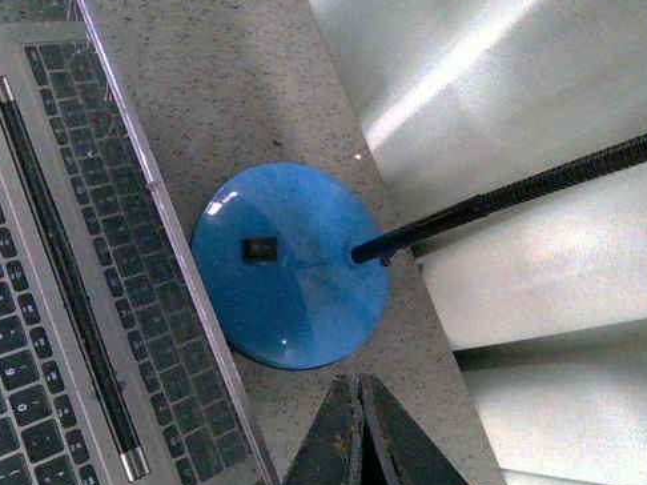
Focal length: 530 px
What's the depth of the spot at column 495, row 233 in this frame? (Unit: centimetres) about 36.0cm
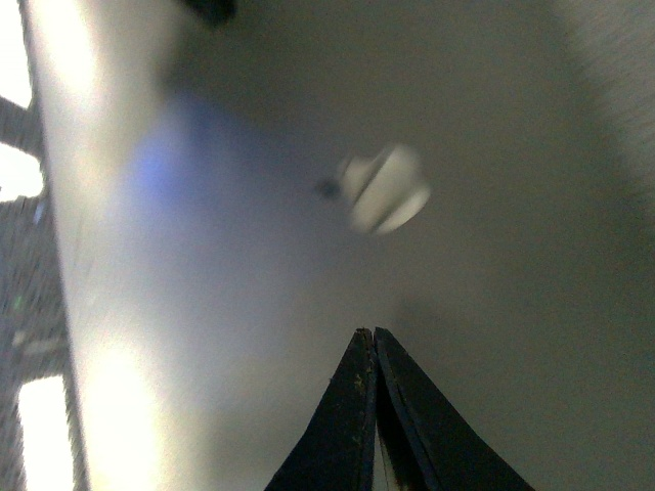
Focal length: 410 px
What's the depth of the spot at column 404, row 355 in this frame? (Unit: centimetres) about 8.8cm
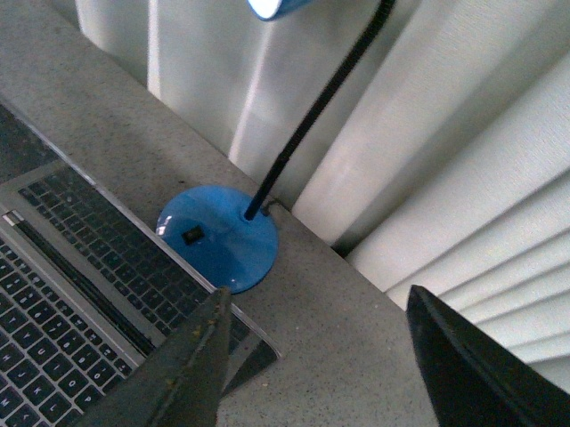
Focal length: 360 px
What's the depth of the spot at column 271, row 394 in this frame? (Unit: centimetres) about 34.2cm
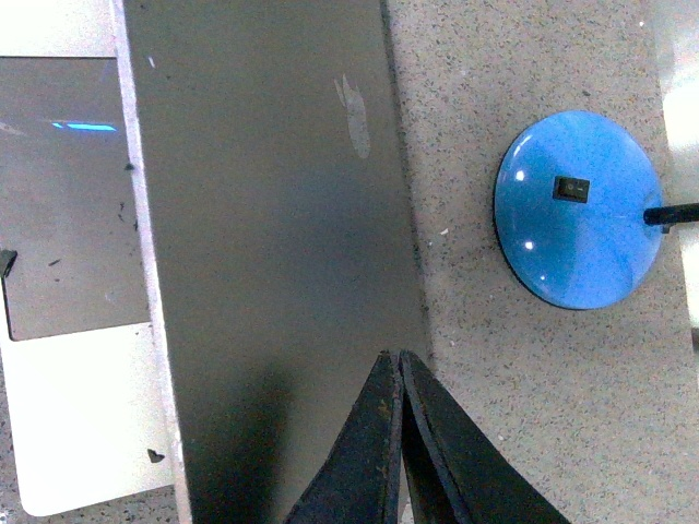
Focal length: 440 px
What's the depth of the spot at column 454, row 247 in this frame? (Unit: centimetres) about 28.2cm
